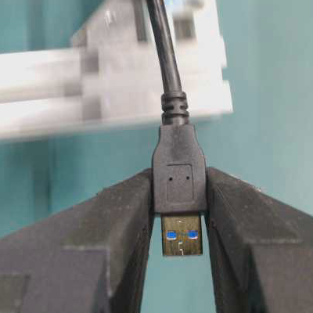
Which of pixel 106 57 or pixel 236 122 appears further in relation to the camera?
pixel 236 122

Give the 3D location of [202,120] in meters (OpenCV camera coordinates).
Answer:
(0.021, -0.016, 0.227)

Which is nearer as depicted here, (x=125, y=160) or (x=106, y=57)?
(x=106, y=57)

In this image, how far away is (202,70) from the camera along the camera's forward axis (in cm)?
20.2

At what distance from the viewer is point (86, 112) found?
0.624ft

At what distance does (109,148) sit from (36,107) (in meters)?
0.043

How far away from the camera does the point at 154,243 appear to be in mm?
222

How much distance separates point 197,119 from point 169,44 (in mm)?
89

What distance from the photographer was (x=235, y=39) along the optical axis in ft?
0.758

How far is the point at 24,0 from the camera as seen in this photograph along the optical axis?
0.714 feet

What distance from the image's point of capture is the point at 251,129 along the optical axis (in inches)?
9.07

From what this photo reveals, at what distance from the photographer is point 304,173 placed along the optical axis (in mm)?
234

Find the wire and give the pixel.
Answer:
(178, 176)

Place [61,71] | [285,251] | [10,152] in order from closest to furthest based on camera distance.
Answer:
1. [285,251]
2. [61,71]
3. [10,152]

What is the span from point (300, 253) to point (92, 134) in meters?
0.143

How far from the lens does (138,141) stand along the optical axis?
22.3cm

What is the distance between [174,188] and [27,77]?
0.087 m

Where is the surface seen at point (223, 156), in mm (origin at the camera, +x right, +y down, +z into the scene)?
(31, 0, 228)
